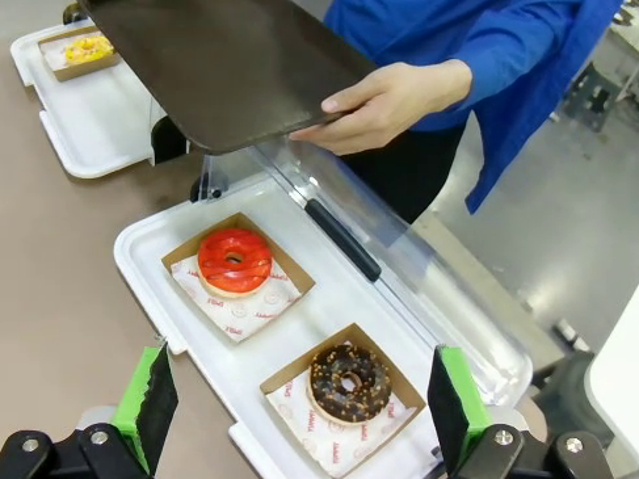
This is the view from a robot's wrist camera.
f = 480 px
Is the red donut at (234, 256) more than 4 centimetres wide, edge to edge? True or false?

True

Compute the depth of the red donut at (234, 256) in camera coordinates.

Estimated at 57.1 centimetres.

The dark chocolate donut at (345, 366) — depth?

That's 50.8 centimetres.

